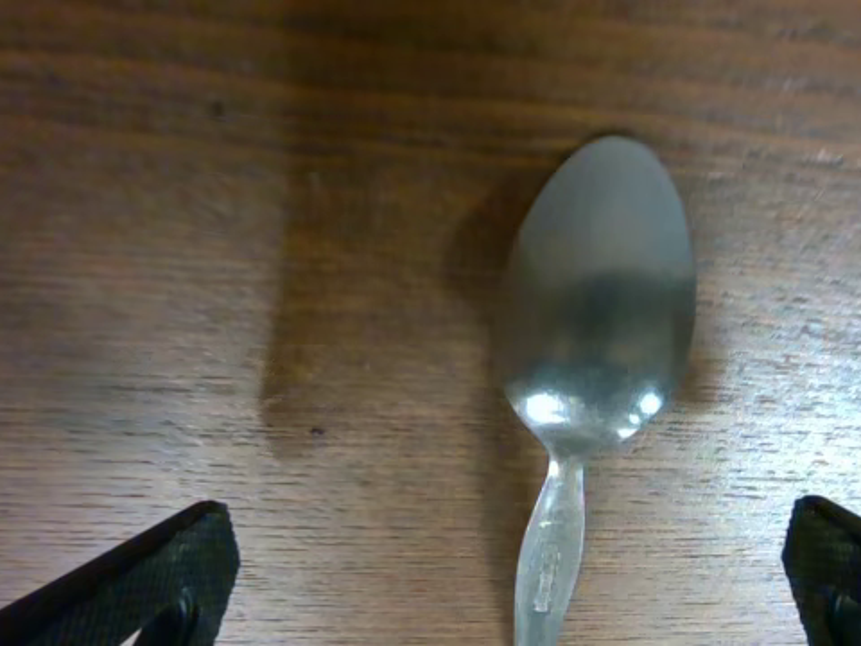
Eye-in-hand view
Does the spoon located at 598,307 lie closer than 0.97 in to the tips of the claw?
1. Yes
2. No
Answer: 2.
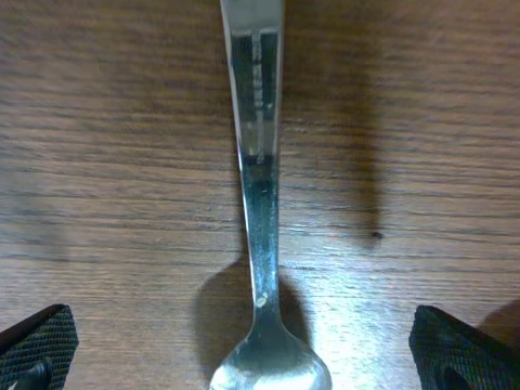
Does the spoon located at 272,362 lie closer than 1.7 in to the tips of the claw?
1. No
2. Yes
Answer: 2.
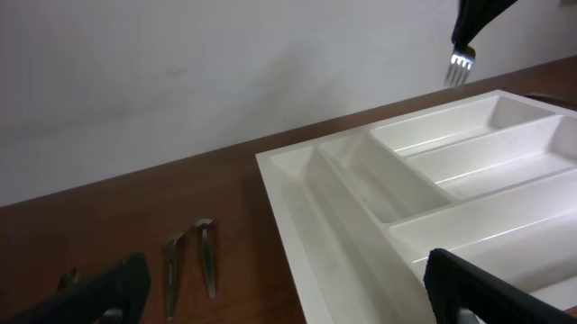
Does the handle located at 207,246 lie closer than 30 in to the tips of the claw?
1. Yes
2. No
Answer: 1.
